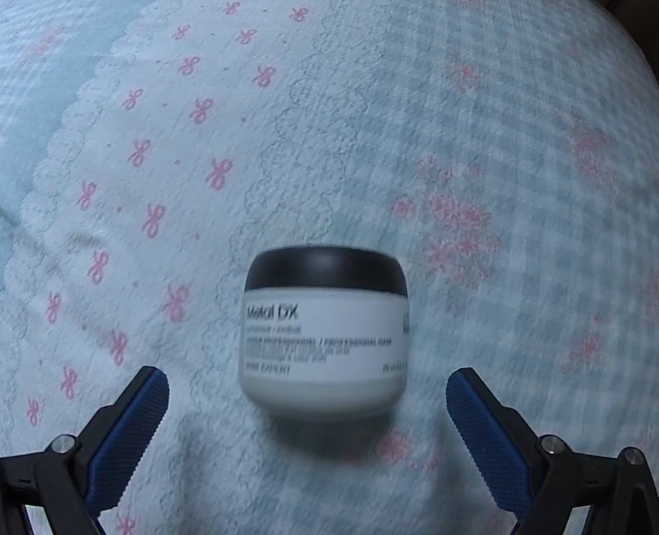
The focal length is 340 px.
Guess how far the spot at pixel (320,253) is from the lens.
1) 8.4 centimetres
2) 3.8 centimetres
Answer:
1
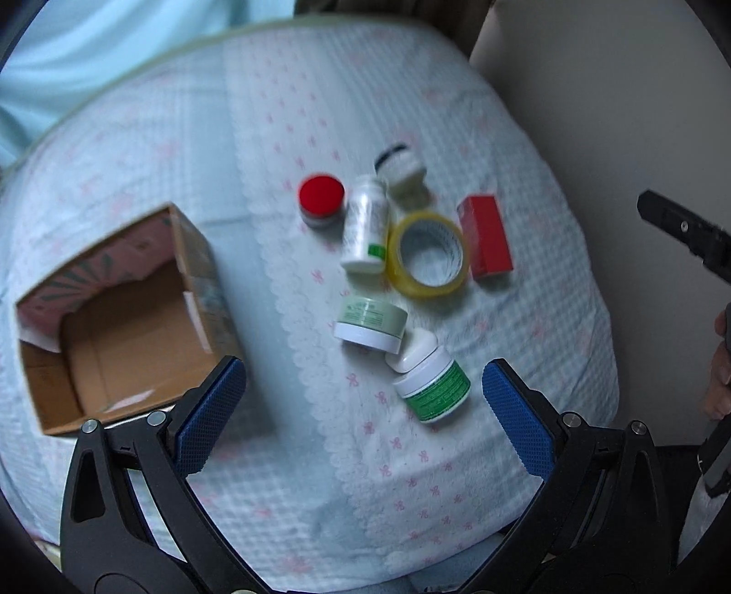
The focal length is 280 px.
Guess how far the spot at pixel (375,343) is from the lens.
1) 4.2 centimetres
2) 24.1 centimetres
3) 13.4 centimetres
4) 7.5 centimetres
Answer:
2
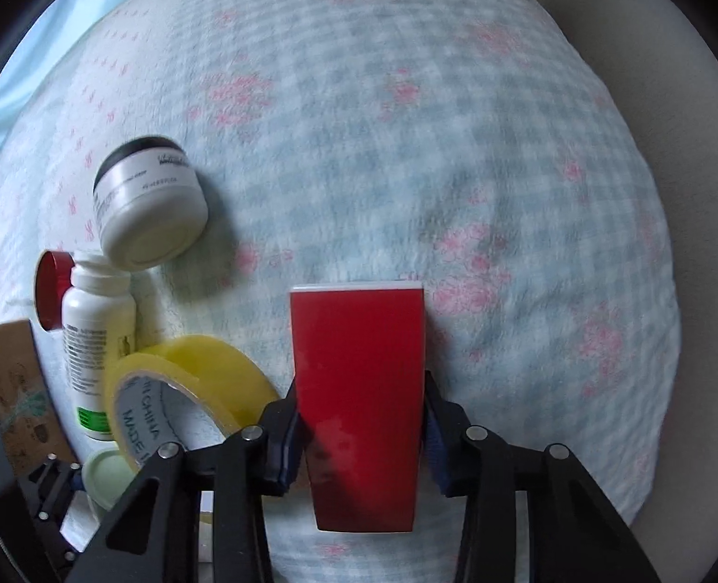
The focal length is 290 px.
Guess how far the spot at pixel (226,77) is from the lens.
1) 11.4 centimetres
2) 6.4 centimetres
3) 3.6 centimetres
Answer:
1
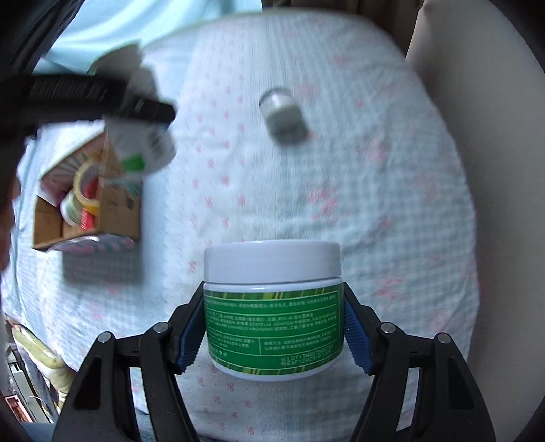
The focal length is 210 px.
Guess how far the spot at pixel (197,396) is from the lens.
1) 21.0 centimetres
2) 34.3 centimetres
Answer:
1
